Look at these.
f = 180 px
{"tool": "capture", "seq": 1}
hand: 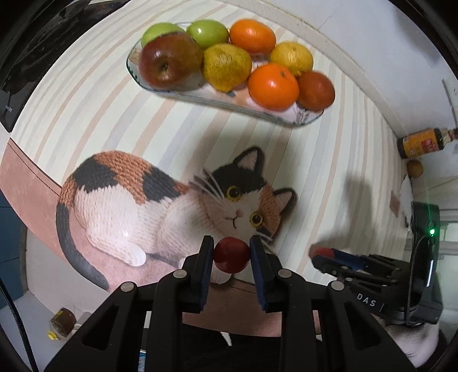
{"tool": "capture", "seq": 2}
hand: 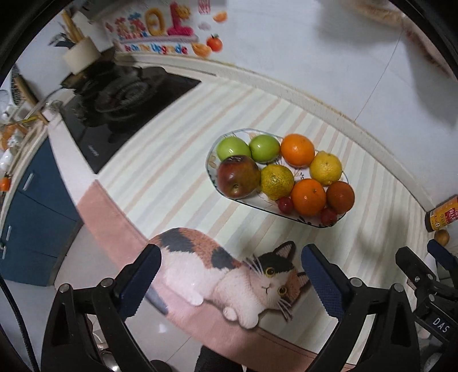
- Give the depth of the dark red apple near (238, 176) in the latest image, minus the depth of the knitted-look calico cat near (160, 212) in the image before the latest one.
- 7.3 centimetres
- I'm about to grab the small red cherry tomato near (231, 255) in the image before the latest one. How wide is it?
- ~2.4 centimetres
